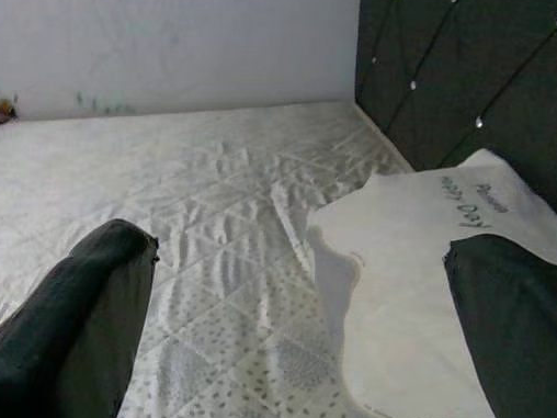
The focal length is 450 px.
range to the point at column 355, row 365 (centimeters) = 44.6
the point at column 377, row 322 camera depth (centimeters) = 45.0
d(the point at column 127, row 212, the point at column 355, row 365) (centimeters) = 59.1
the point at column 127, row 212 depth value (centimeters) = 87.8
